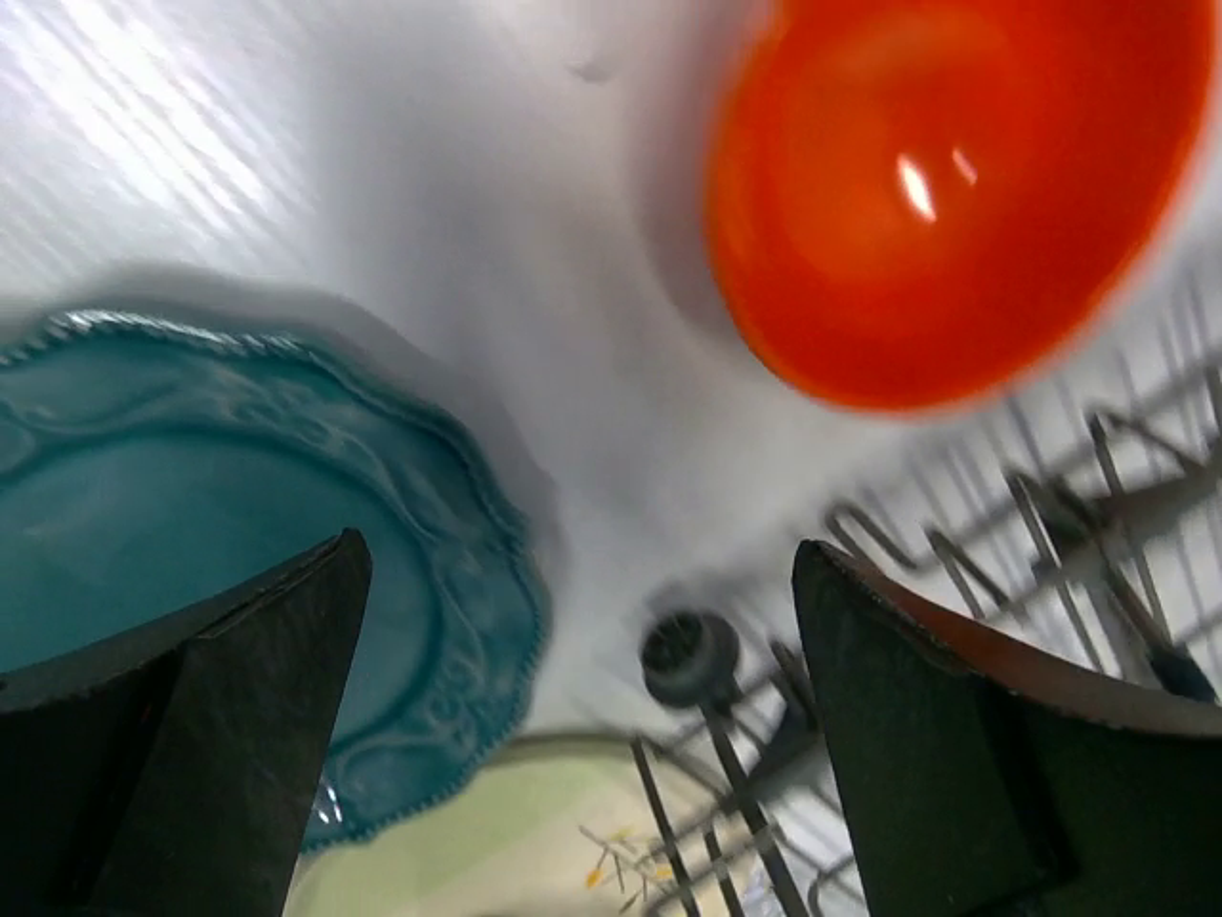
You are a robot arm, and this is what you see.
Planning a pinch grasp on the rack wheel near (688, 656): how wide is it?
1.3 inches

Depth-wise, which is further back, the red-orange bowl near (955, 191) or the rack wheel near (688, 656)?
the rack wheel

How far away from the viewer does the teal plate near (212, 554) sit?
8.5 inches

